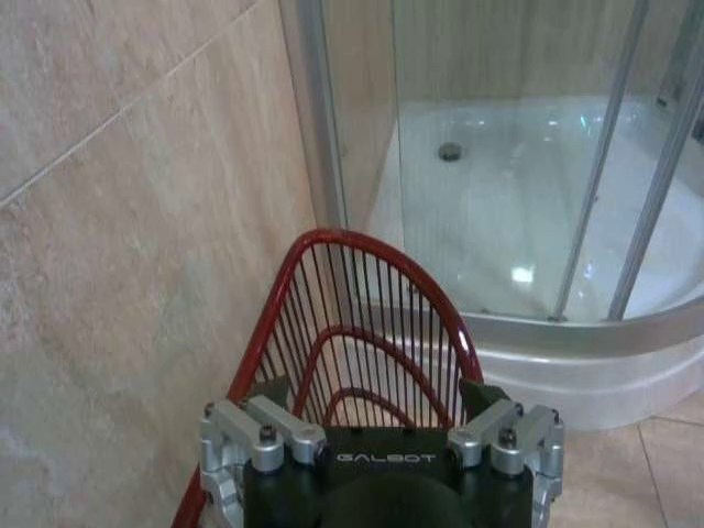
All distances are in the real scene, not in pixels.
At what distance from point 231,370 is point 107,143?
214 millimetres

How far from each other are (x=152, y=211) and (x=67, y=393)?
0.106 meters

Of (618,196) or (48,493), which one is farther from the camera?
(618,196)

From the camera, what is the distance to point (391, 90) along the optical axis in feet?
1.583

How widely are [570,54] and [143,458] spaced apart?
52.8 centimetres

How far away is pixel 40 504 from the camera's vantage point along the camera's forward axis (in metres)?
0.214

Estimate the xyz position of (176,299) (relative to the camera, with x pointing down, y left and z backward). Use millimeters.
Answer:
(20, 150, -305)

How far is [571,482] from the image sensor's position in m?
0.662

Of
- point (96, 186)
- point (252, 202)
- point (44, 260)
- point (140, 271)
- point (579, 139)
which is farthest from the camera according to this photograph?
point (579, 139)

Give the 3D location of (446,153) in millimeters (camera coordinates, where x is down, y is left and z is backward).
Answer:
(-122, -130, -510)

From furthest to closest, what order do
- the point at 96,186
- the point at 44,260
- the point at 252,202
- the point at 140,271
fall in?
the point at 252,202
the point at 140,271
the point at 96,186
the point at 44,260

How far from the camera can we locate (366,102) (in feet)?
1.623

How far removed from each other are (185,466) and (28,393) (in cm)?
16.0

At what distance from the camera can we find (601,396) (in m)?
0.641

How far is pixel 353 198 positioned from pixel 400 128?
0.114 m

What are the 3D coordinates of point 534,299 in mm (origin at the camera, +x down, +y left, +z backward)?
(38, -293, -586)

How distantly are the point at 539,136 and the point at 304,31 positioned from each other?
31.5 cm

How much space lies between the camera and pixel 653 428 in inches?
27.39

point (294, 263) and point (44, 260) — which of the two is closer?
point (44, 260)

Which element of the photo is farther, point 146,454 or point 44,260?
point 146,454

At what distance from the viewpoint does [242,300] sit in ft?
1.317

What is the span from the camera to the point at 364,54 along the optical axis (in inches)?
18.44

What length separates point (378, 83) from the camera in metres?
0.480
